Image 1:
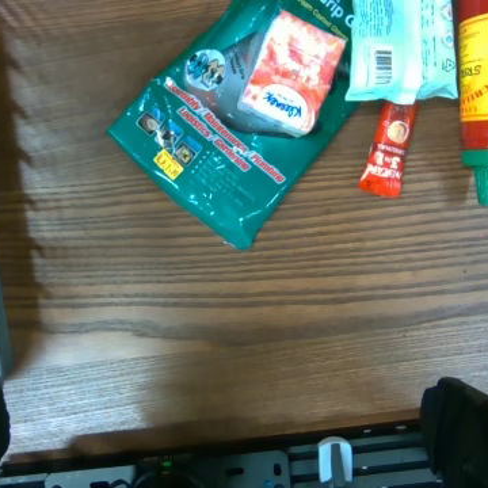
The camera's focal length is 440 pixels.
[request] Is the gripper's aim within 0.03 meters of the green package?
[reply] Yep
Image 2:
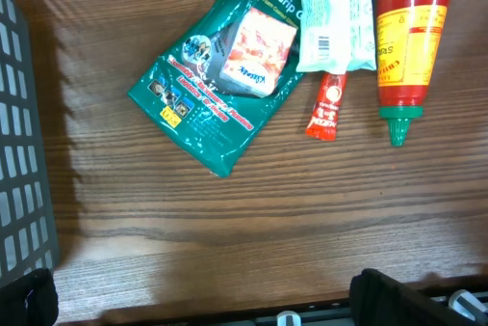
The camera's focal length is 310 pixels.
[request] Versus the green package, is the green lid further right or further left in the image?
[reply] Right
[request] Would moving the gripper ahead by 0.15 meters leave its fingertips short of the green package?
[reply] Yep
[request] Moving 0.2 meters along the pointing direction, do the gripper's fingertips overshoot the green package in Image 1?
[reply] Nope
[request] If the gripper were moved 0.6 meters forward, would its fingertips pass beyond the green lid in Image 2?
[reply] Yep
